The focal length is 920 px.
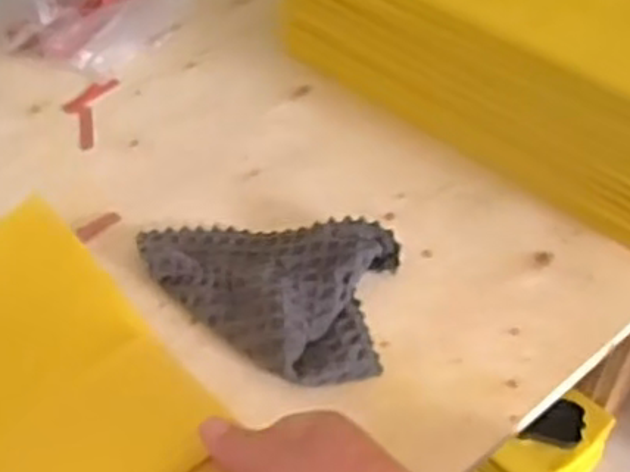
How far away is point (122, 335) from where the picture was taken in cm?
51.1

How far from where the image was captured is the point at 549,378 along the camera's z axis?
56.4 centimetres

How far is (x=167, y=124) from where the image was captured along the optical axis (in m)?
0.75

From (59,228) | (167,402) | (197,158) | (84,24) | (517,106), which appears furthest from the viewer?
(84,24)

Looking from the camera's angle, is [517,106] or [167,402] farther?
[517,106]

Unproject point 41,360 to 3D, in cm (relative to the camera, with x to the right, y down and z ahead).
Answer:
(-14.8, 6.8, 49.2)

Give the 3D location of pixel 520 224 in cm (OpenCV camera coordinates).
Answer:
(14.6, -0.8, 66.2)

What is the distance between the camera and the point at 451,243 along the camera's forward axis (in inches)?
25.61

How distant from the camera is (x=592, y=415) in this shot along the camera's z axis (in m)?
0.95

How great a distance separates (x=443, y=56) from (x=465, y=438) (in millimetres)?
282

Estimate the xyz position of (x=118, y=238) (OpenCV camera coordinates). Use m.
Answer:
(-0.140, 0.002, 0.650)

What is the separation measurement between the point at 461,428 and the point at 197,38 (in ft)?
1.49

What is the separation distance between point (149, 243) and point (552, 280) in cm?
27.4

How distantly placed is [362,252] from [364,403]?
11.0cm

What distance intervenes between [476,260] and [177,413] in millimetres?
252

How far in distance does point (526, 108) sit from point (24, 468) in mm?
398

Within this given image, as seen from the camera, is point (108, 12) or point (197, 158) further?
point (108, 12)

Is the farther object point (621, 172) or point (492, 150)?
point (492, 150)

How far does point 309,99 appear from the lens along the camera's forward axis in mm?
766

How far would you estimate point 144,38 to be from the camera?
2.590ft

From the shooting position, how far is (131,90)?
78.1 cm

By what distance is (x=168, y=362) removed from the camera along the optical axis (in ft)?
1.66

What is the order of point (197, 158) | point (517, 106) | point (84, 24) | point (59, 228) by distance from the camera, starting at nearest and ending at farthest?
point (59, 228), point (517, 106), point (197, 158), point (84, 24)
